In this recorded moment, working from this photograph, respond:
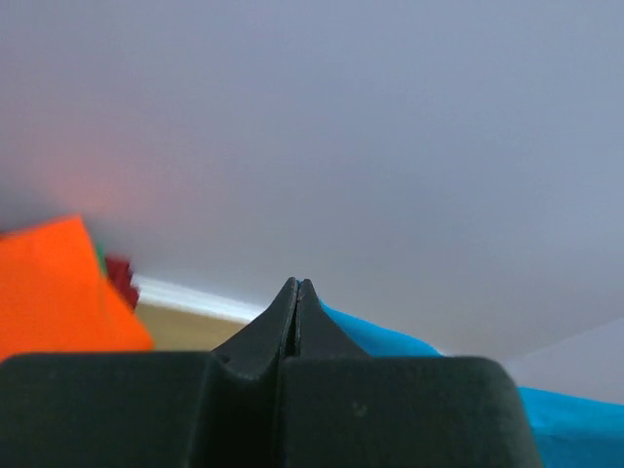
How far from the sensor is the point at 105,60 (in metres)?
0.343

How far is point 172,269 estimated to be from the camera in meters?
0.593

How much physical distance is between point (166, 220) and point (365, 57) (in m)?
0.326

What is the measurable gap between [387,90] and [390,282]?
1.167 feet

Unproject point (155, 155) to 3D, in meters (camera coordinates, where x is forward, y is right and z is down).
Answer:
(0.428, -0.179, -0.094)

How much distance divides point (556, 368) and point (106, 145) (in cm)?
100.5

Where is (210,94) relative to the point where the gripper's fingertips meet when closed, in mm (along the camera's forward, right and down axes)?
(226, -97, -161)

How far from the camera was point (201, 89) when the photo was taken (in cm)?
37.0

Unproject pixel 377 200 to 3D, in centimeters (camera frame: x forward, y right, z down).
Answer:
(50.2, 8.3, -5.0)

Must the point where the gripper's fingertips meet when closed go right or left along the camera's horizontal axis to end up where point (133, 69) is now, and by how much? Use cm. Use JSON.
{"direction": "left", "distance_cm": 16.2}

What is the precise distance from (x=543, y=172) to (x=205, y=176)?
42.1 centimetres

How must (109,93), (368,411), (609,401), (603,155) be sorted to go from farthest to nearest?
(609,401) > (603,155) > (109,93) > (368,411)

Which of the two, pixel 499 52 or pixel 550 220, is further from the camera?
pixel 550 220

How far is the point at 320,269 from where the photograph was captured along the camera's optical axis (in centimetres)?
61.4

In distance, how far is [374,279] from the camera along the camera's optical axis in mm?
642

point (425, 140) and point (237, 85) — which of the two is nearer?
point (237, 85)

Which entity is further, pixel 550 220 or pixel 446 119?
pixel 550 220

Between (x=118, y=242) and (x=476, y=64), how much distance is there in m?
0.500

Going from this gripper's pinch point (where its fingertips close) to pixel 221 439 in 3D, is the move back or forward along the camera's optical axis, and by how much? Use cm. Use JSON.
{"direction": "back", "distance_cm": 10.6}

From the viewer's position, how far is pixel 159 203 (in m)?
0.485

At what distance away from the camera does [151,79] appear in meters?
0.359

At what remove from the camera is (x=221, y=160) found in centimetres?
43.7

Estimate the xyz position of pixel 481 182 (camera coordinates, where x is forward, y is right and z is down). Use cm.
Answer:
(48.7, 21.4, -7.2)

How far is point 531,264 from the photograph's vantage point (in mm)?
638

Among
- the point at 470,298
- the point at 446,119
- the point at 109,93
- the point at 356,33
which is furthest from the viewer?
the point at 470,298

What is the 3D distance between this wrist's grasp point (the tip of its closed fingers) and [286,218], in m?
0.374

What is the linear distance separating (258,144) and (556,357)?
0.873 m
